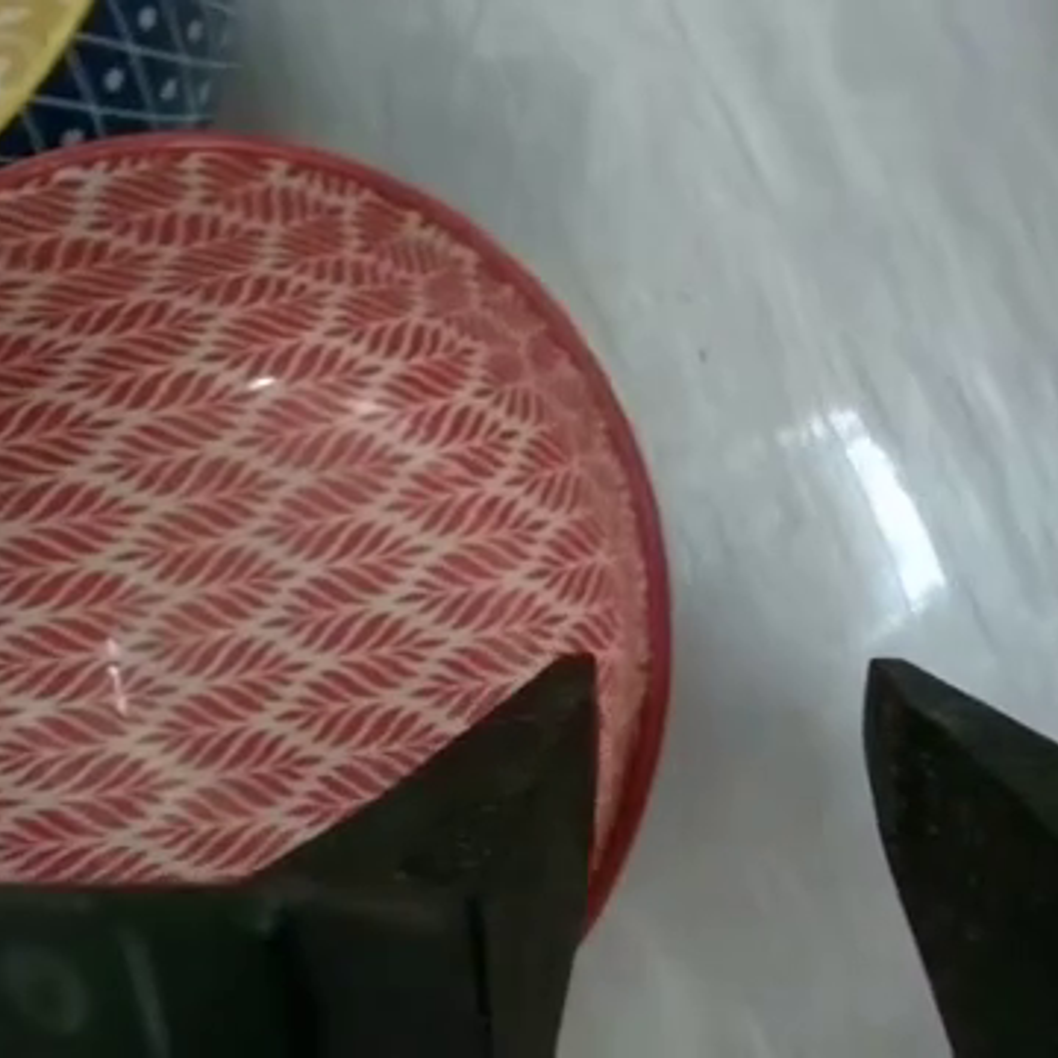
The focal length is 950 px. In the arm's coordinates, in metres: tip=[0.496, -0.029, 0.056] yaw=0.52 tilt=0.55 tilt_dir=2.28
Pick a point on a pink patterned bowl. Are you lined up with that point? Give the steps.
Pink patterned bowl: at (207, 659)
Where the gripper would land: (742, 697)
Offset right in the image: about -0.084 m
Offset up in the image: about 0.006 m
Image right, in the arm's axes = (cos(yaw), sin(yaw)) = (cos(0.52), sin(0.52)) = (0.868, 0.497)
Image up, in the arm's axes = (-sin(yaw), cos(yaw)) = (-0.497, 0.868)
Move = offset right * image right + offset up * image up = -0.084 * (0.868, 0.497) + 0.006 * (-0.497, 0.868) = (-0.076, -0.037) m
Target = tip + move = (0.496, -0.029) + (-0.076, -0.037) = (0.420, -0.066) m
Length of the move = sqrt((-0.076)^2 + (-0.037)^2) = 0.085 m
Lined up (within 0.02 m)? 0.085 >= 0.02, so no
